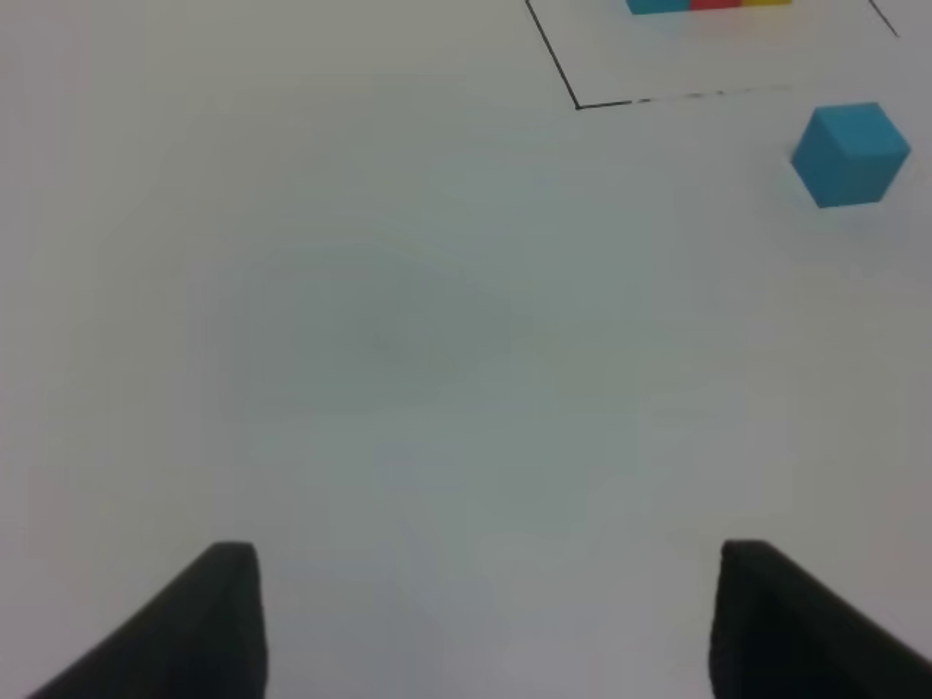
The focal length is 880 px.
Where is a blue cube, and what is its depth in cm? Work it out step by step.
Location: (851, 153)
Edge pixels: (846, 105), (855, 204)
Size in the image = √((855 - 846)² + (204 - 105)²) = 99 px
Real size ≈ 5.6 cm
Depth = focal length × real size / size in the image = 880 × 5.6 / 99 = 49.8 cm
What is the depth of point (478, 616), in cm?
35.9
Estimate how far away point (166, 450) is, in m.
0.39
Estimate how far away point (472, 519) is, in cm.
38.4
